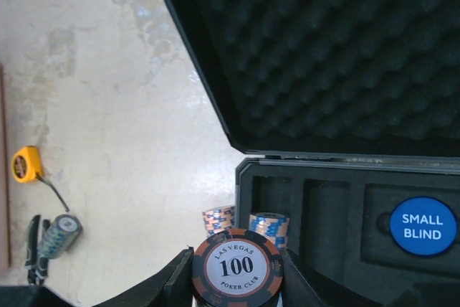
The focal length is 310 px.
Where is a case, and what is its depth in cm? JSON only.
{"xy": [377, 91], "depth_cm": 22.8}
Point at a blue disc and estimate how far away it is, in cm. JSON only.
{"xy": [423, 222], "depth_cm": 25.6}
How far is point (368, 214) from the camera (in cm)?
26.8
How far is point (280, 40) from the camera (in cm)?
22.1
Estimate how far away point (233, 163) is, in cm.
37.1
